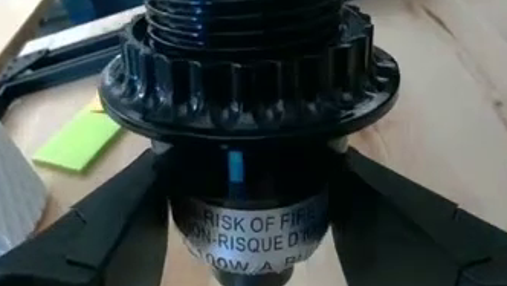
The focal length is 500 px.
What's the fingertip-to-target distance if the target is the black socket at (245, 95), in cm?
3.5 cm
